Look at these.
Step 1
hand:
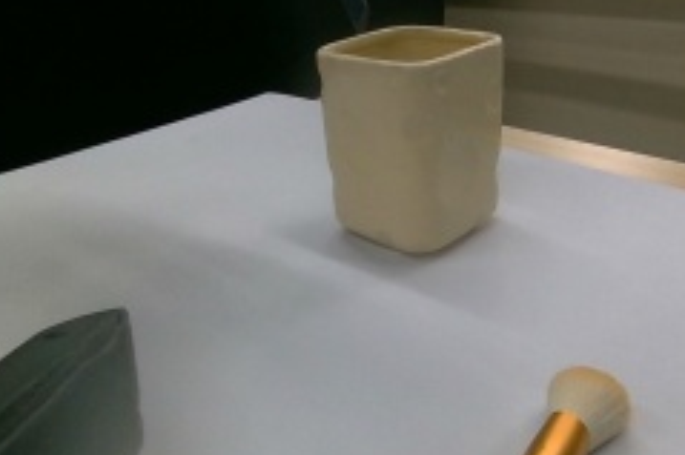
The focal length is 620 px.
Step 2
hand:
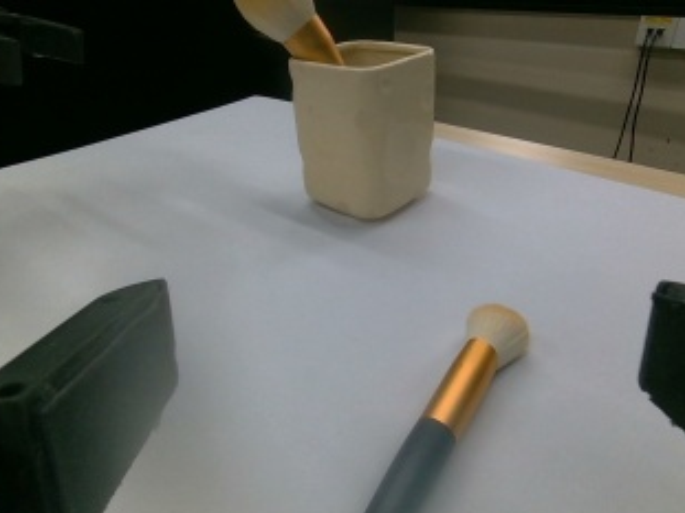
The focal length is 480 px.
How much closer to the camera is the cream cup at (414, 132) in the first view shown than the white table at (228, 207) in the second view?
2.8 in.
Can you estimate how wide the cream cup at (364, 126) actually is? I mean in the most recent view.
About 3.8 in.
